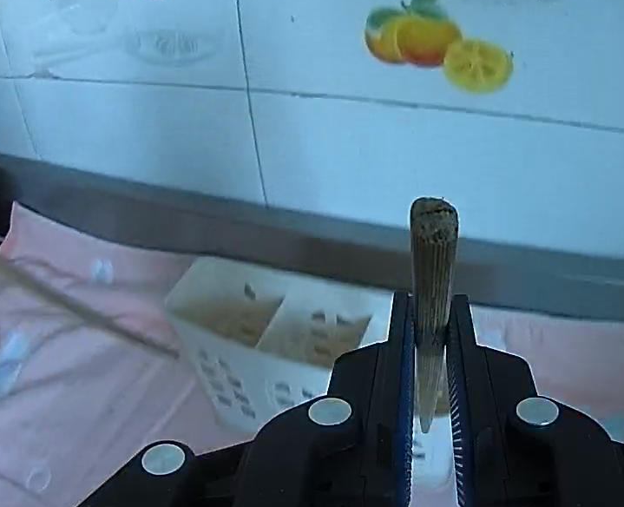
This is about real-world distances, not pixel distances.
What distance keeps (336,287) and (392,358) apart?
0.799ft

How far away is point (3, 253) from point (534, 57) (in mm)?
644

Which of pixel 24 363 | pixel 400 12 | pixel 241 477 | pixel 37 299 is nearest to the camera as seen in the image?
pixel 241 477

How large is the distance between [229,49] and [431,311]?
0.33 meters

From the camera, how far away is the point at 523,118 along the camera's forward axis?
323 mm

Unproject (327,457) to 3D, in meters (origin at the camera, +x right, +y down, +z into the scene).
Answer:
(0.001, 0.031, 0.078)

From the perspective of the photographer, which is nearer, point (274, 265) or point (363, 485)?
point (363, 485)

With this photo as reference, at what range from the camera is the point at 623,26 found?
0.26m

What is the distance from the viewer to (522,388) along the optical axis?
0.09 m

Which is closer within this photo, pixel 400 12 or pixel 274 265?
pixel 400 12

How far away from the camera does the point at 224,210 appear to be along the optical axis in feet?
1.56

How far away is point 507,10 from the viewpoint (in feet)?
0.93

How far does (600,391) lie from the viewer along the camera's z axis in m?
0.39

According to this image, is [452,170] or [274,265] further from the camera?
[274,265]

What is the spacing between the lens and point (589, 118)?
0.30 meters

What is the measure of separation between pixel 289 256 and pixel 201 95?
0.15 m

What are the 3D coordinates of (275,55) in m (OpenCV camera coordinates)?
(-0.030, -0.141, 0.370)

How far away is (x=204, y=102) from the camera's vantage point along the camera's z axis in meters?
0.42

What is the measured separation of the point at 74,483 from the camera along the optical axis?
1.284 ft

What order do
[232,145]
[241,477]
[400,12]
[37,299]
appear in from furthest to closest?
1. [37,299]
2. [232,145]
3. [400,12]
4. [241,477]

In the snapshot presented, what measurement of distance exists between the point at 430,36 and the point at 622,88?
0.425 ft

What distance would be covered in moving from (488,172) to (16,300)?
525mm

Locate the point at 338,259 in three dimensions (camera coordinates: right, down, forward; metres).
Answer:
(0.021, 0.005, 0.438)
